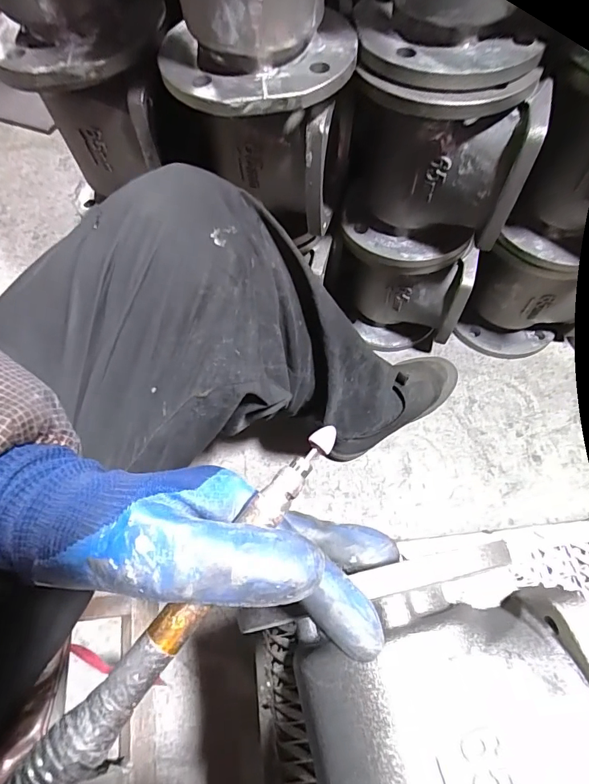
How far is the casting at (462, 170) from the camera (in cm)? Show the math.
Edge pixels: (352, 138), (545, 138)
True span ≈ 21.1 cm
Apparent span = 545 - 352 = 193 px
Focal length ≈ 430 px
Depth = focal length · true span / apparent span = 430 · 21.1 / 193 = 47.0 cm
